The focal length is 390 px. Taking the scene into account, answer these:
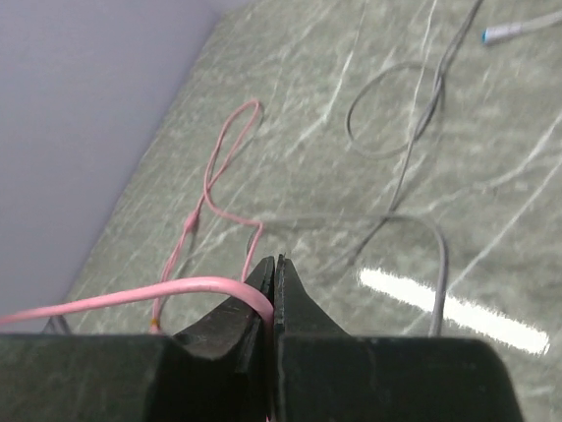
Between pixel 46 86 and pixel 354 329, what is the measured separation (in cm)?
68.4

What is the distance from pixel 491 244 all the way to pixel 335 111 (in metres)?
0.242

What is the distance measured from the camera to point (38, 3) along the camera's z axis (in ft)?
2.180

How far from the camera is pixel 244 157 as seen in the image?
537 millimetres

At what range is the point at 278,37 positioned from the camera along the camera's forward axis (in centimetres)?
62.2

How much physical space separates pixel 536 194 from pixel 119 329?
550 millimetres

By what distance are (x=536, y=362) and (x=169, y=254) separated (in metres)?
0.466

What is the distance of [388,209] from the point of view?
1.116 feet

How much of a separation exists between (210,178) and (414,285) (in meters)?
0.365

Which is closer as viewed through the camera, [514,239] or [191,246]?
[514,239]

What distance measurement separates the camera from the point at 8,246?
693 mm

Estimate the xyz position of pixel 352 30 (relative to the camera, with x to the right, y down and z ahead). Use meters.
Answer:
(0.091, -0.230, 0.494)

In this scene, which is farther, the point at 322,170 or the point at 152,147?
the point at 152,147

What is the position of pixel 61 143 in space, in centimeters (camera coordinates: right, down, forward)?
(-40.5, -12.5, 71.8)

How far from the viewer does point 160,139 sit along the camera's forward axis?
77.6cm

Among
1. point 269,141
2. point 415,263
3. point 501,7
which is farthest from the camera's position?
point 269,141

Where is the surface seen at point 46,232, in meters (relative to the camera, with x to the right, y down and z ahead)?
(-0.439, 0.041, 0.727)

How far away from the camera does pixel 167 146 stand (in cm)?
73.7

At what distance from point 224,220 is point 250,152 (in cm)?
10.1

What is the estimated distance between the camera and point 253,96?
1.947ft

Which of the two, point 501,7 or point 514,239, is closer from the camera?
point 514,239

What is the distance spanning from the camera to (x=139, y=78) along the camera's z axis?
2.568 feet

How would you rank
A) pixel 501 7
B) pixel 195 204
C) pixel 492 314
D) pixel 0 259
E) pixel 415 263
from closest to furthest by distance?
pixel 492 314 → pixel 415 263 → pixel 501 7 → pixel 195 204 → pixel 0 259
